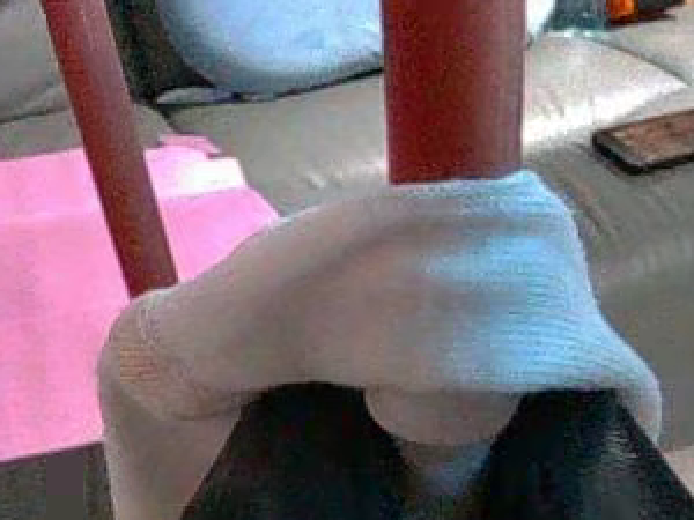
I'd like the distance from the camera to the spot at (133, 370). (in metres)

0.087 metres

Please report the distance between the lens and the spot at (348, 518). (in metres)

0.063 metres

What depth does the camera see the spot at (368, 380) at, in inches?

2.7 inches

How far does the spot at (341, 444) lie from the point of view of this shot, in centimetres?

6.9 centimetres

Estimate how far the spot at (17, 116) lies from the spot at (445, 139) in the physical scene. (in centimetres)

98.4 centimetres

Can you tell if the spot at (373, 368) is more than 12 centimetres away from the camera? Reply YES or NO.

NO

